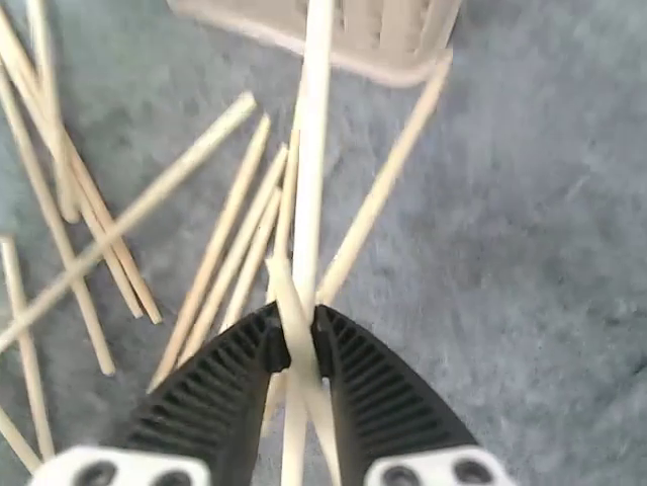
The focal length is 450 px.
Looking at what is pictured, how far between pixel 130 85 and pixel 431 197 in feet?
0.526

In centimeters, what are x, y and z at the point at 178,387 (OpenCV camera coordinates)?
(-3.2, 3.0, 9.5)

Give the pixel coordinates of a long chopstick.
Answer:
(314, 152)

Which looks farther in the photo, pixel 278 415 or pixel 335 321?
pixel 278 415

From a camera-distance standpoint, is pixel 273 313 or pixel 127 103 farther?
pixel 127 103

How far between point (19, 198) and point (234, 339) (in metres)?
0.186

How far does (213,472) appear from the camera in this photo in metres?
0.076

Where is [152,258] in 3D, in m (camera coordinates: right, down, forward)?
(-0.089, 0.007, 0.226)

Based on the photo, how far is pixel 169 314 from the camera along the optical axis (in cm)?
22.4

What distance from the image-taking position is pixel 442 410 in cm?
9.0

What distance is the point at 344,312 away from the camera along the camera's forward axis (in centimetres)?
21.9

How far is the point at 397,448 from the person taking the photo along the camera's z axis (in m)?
0.081

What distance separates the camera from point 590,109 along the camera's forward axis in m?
0.214

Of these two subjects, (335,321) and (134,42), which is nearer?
(335,321)

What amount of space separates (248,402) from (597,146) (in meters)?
0.201

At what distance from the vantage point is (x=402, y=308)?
21.7 cm

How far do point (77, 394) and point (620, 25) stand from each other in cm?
31.6

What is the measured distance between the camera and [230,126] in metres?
0.226
